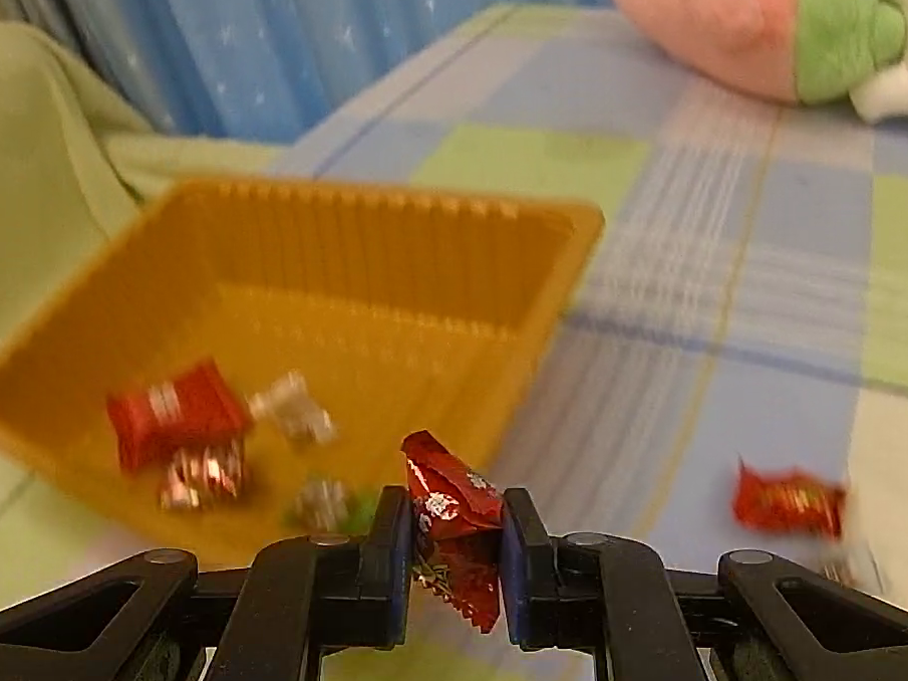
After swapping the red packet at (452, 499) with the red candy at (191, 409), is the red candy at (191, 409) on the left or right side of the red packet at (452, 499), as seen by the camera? Right.
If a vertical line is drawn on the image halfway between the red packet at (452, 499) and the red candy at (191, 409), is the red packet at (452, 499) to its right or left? Right.
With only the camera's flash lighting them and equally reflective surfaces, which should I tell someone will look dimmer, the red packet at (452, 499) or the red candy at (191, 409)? The red candy.
